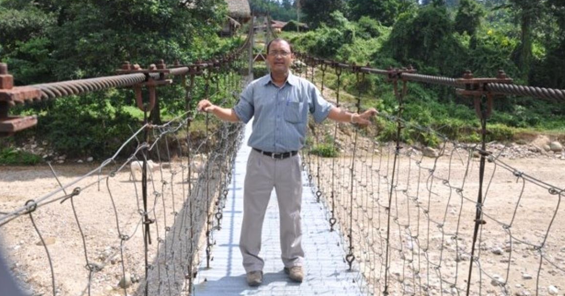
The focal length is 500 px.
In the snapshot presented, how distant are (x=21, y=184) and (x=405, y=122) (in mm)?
6702

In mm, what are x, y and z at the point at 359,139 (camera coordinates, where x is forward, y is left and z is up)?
(9713, -1487, 161)

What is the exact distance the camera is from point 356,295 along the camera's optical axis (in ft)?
6.42

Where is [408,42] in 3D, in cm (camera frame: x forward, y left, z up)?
(1303, -327, 272)

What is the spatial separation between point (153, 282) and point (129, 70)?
2.45m

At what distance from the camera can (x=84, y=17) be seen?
7.49 meters

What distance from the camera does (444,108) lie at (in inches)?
434

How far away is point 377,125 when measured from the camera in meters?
10.0

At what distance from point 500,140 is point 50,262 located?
10.5 meters

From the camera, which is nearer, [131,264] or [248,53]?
[131,264]

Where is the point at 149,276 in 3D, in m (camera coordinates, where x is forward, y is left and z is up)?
(3.65, 0.96, -0.93)

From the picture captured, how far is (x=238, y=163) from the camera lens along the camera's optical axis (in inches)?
162

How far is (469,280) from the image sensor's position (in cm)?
136

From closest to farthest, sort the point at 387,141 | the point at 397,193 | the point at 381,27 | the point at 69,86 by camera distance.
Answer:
the point at 69,86 → the point at 397,193 → the point at 387,141 → the point at 381,27

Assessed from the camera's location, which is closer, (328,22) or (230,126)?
(230,126)

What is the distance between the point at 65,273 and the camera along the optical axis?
397 cm

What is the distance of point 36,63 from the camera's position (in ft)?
28.1

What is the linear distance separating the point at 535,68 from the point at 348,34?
479cm

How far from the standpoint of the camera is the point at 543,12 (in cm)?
1157

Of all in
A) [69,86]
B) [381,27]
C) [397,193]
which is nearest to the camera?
[69,86]

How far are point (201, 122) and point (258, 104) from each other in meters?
7.06

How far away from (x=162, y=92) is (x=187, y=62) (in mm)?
762
